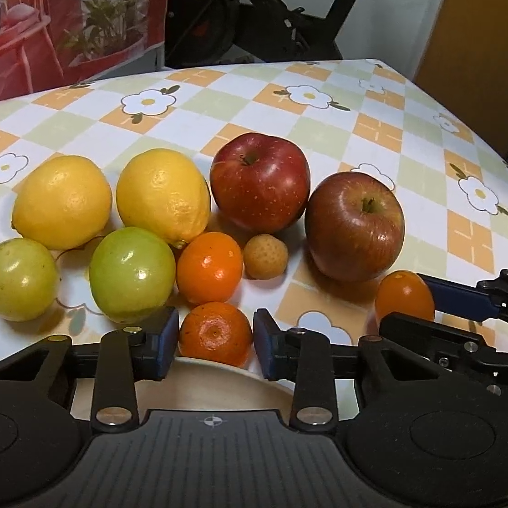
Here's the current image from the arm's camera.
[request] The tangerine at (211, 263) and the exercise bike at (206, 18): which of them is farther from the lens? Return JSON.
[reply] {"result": "exercise bike"}
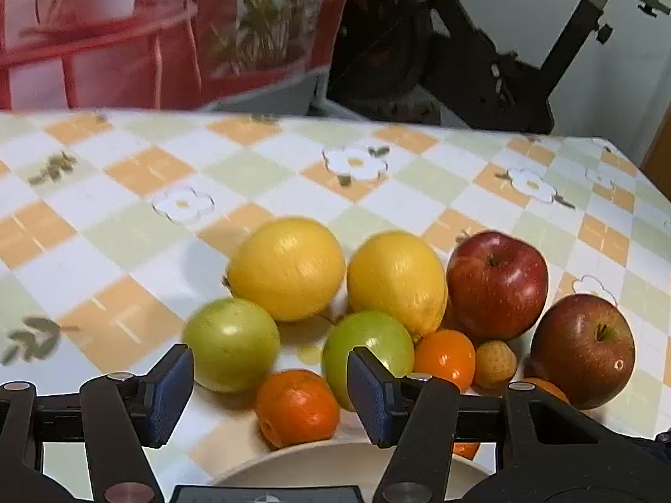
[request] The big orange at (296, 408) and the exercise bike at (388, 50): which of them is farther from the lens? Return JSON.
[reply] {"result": "exercise bike"}
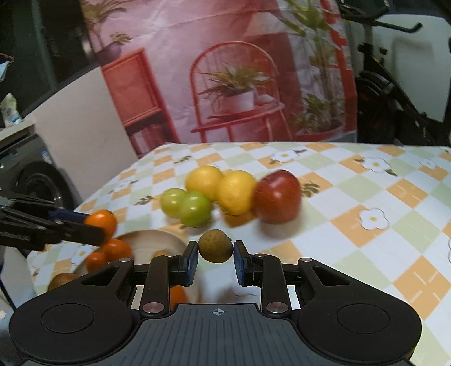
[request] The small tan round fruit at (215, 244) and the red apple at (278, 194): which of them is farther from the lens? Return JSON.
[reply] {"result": "red apple"}
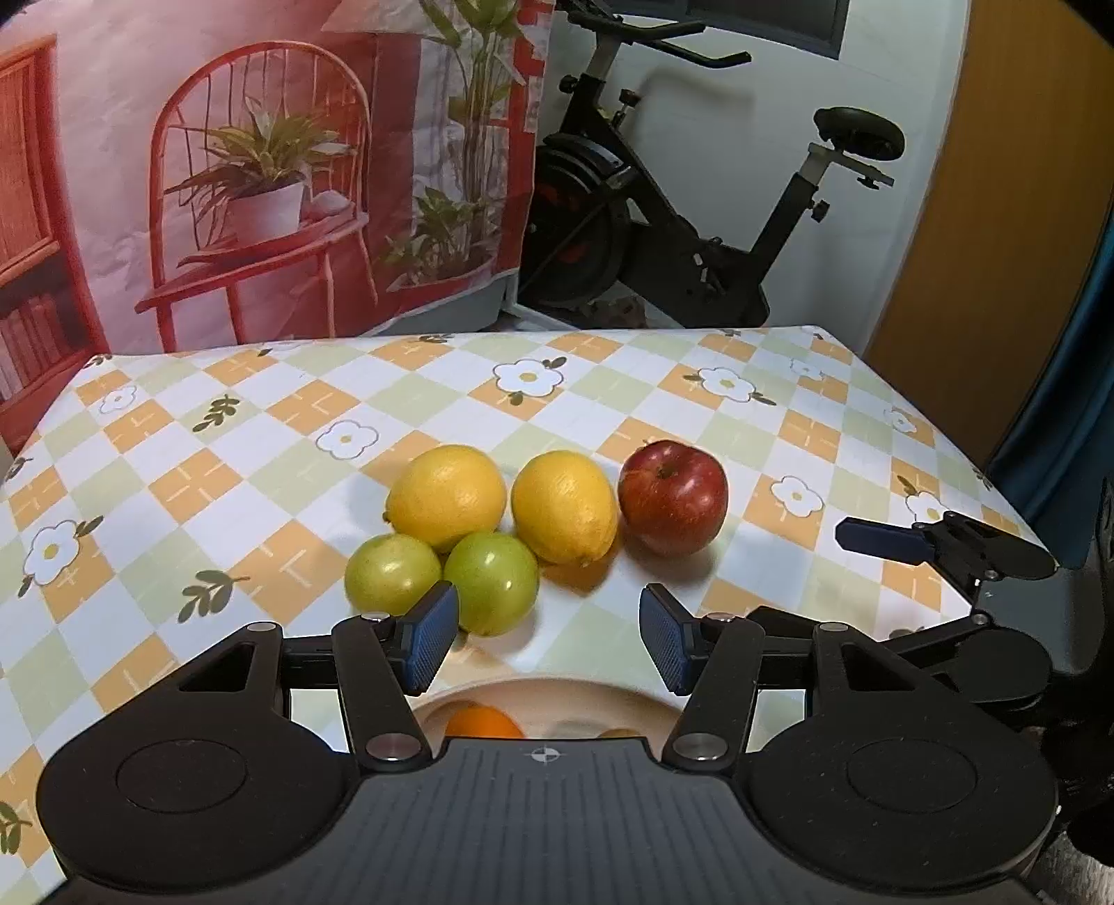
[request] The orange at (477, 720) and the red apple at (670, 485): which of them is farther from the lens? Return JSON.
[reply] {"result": "red apple"}
